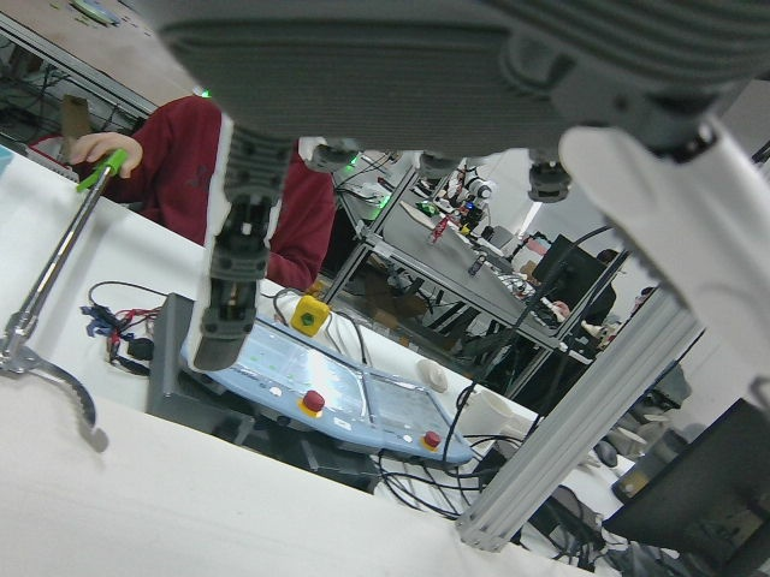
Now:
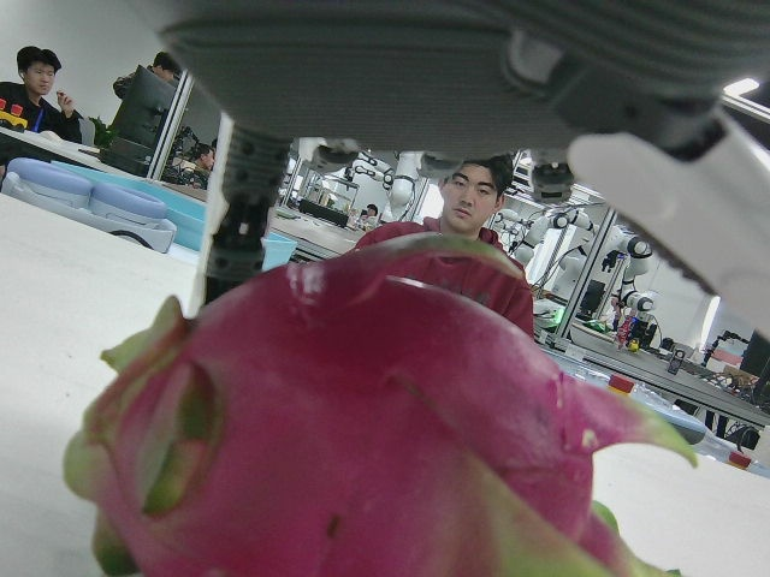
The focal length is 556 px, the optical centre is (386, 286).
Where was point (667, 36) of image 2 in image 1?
on the gripper
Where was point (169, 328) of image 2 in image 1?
out of view
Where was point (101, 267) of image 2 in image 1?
out of view
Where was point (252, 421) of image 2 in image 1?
out of view
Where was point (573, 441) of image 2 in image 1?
out of view
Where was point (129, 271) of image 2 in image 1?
out of view
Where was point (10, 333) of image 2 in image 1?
out of view
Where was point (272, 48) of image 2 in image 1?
on the gripper
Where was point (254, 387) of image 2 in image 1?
out of view
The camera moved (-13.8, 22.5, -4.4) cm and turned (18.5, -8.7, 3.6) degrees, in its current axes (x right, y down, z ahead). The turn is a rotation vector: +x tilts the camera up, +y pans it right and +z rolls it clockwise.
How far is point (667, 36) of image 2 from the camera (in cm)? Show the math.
In image 1: it moves with the camera, so can't triangulate
Depth by eye ≈ 6.4 cm
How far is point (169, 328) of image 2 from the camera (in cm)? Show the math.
In image 1: out of view, so can't triangulate
Depth by eye ≈ 12.0 cm
